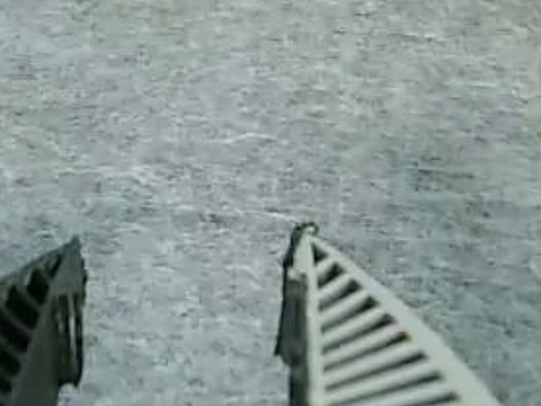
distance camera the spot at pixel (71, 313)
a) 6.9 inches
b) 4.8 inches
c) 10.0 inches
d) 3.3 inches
b
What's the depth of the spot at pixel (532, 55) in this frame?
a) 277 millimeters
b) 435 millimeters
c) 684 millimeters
a
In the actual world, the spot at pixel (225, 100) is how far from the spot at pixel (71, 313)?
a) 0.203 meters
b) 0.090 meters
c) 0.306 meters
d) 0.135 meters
d
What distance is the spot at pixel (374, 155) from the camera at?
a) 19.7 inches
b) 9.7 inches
b
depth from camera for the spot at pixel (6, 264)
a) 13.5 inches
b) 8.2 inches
b
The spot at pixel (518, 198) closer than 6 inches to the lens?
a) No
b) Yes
a
